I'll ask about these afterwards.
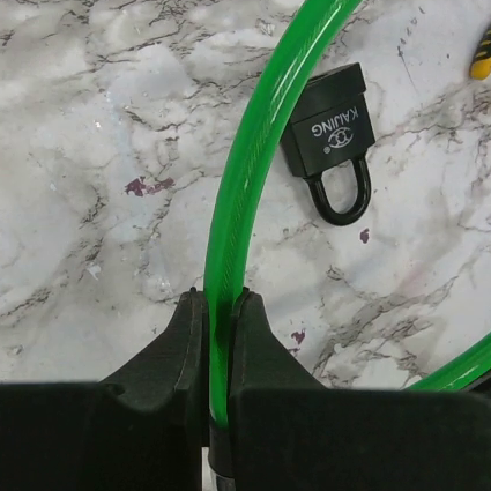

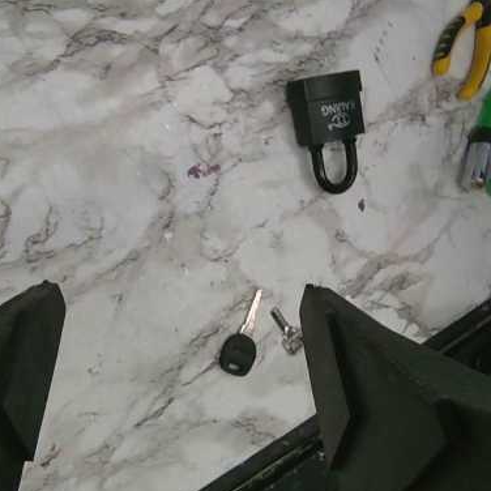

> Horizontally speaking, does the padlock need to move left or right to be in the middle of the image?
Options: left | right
left
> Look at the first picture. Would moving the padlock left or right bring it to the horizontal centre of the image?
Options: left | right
left
